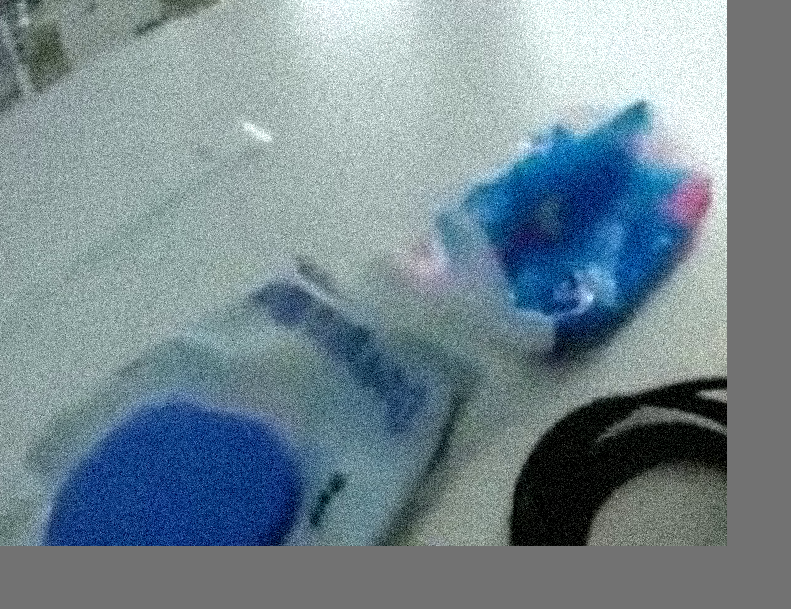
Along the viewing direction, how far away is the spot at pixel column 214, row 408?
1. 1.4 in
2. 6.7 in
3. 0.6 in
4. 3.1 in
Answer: 2.
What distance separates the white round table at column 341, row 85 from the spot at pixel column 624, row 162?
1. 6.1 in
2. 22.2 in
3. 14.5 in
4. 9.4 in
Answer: 4.
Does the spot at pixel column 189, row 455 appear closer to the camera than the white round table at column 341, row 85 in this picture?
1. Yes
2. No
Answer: 1.
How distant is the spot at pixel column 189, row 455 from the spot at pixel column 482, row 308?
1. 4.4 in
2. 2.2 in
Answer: 1.
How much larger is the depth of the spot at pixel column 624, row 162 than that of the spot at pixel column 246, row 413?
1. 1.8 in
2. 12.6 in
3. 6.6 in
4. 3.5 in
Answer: 1.
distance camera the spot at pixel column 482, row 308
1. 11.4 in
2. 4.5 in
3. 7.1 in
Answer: 3.
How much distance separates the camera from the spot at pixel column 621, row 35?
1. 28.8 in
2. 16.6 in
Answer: 2.
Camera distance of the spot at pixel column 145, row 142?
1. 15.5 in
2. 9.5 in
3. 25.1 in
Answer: 1.
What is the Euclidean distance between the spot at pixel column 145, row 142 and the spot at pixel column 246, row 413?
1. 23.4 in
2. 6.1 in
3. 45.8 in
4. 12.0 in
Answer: 4.
